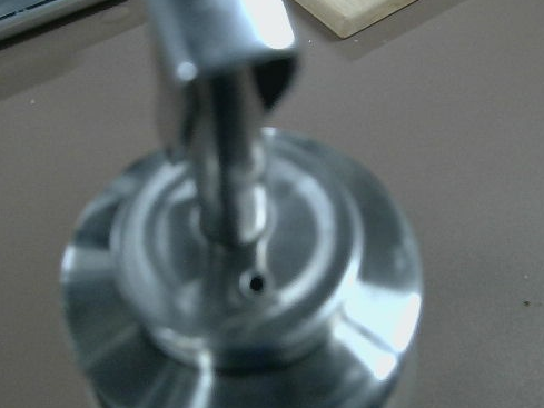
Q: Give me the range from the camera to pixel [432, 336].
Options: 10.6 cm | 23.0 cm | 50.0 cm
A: 23.0 cm
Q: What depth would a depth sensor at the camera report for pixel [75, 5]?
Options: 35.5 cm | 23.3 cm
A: 35.5 cm
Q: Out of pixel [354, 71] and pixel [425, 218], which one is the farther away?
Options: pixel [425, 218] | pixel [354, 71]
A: pixel [354, 71]
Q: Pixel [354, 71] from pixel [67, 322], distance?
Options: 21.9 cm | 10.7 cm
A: 21.9 cm
